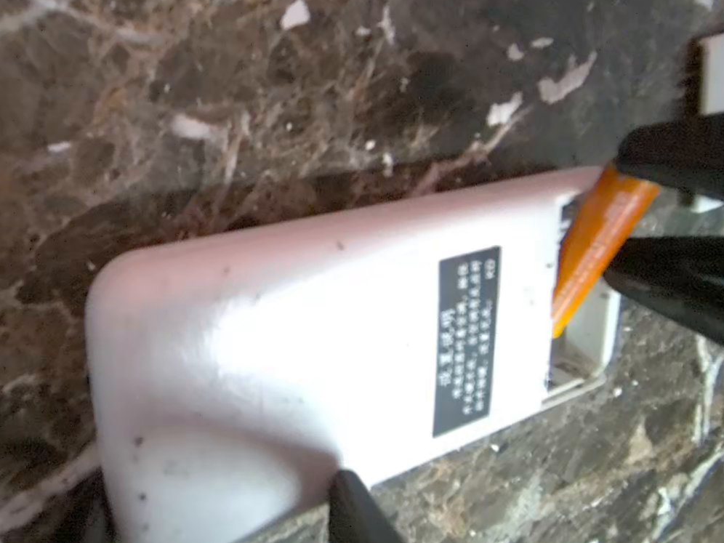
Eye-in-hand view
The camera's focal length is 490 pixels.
how far away is point <166, 102> from the camera in this shot
Report lengths in cm. Tell me briefly.
Answer:
The z-distance from the camera to point <166, 102> is 8.0 cm.
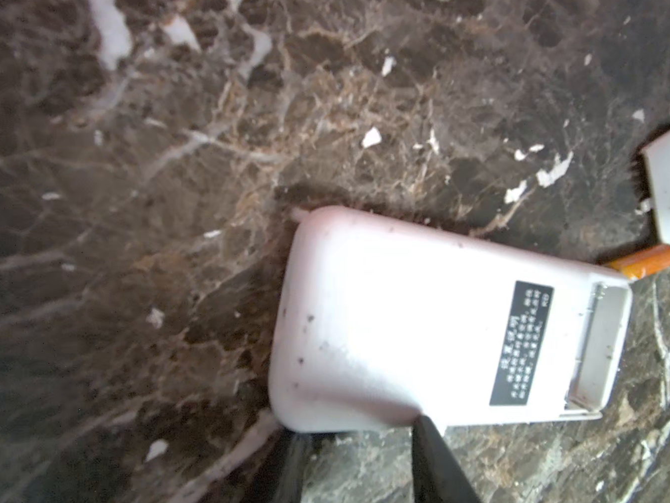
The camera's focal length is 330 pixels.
how far away is point <541, 210> from the camera in this shot
Report lengths in cm. Tell me briefly.
Answer:
The z-distance from the camera to point <541, 210> is 12.4 cm.
